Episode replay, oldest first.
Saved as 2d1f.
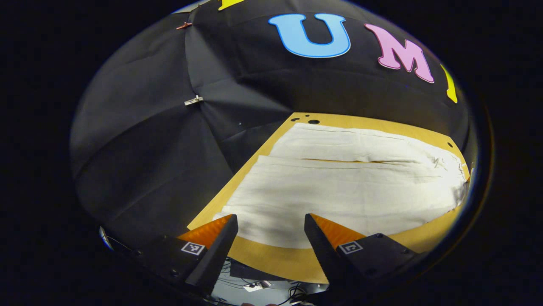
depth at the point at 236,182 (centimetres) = 33.2
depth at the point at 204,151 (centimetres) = 67.2
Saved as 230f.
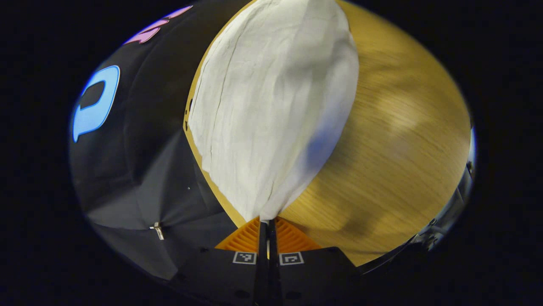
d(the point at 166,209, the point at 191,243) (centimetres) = 20.1
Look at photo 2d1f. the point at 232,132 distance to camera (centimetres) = 73.6
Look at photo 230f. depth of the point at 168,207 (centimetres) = 43.8
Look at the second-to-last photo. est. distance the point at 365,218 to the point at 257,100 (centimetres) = 72.2
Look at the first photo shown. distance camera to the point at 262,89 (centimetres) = 62.9
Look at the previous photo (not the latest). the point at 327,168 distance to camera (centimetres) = 28.7
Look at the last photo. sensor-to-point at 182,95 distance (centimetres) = 44.4
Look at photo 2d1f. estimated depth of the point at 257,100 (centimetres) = 67.7
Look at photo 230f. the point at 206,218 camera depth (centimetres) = 51.1
